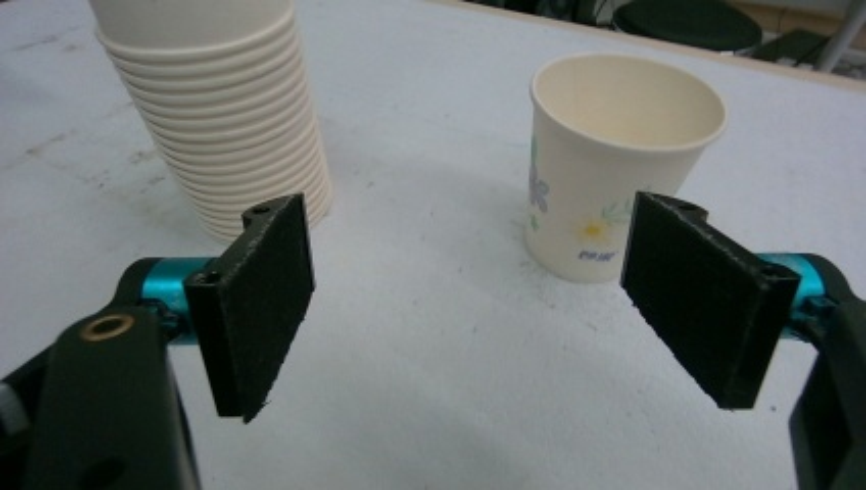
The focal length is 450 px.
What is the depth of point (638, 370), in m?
0.175
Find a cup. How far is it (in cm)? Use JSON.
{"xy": [615, 162], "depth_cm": 15.1}
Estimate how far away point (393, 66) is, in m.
0.359
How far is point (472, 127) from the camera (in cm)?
29.6
